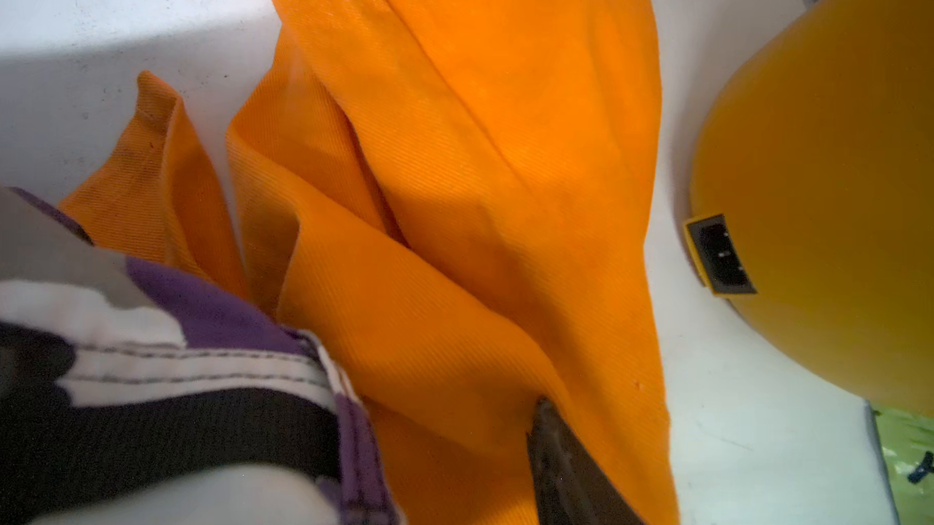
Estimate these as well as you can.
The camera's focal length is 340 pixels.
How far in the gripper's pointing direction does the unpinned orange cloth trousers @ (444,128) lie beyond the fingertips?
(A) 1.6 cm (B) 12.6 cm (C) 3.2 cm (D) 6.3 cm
D
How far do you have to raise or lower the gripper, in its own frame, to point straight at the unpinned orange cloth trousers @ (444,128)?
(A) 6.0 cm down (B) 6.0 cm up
B
